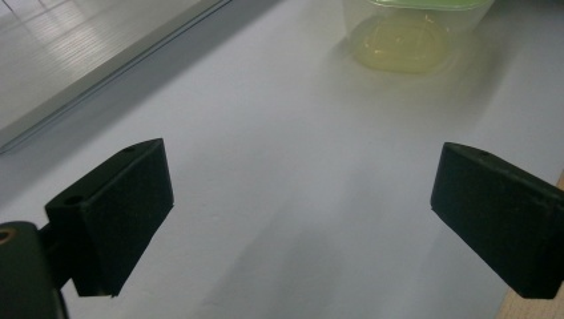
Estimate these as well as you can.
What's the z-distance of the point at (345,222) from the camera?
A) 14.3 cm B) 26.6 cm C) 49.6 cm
A
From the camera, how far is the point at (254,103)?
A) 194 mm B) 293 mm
A
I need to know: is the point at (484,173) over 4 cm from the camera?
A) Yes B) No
A
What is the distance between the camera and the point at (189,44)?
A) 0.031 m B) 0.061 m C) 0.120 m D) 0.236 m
D
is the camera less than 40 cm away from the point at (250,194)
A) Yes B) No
A
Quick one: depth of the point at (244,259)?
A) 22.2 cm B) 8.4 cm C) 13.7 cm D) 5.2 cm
C
